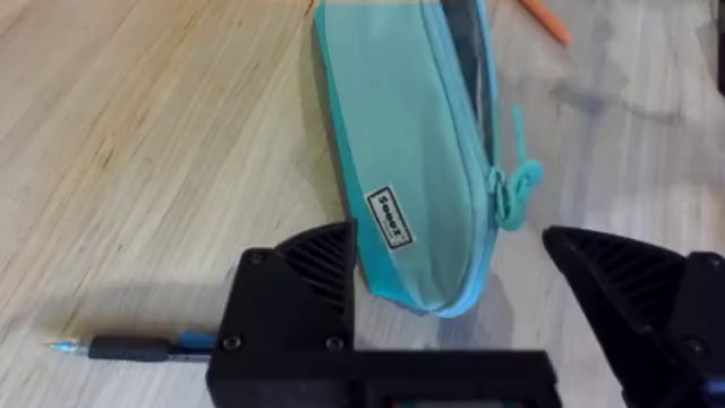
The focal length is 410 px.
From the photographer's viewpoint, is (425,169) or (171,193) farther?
(171,193)

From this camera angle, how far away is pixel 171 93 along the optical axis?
254 mm

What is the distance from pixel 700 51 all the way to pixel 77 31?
22.39 inches

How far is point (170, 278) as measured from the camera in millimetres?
221

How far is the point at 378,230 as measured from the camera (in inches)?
8.91

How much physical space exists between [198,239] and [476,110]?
0.162 m

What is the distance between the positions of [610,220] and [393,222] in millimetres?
209

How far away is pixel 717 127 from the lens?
0.405 meters

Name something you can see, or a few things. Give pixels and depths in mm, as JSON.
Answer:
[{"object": "dark pen", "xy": [136, 346], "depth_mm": 198}]

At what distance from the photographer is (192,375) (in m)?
0.210

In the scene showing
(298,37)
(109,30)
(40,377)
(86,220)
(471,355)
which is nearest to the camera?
(471,355)

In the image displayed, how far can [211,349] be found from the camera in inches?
8.24

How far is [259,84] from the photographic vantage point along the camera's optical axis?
0.898ft

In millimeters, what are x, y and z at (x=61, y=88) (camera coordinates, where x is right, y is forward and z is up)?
(-170, 236, 68)

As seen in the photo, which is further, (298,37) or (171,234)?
(298,37)

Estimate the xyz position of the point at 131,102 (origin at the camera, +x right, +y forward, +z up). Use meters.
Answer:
(-0.135, 0.245, 0.063)

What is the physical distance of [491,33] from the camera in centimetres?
35.2

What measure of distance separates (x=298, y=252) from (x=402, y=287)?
0.094 m
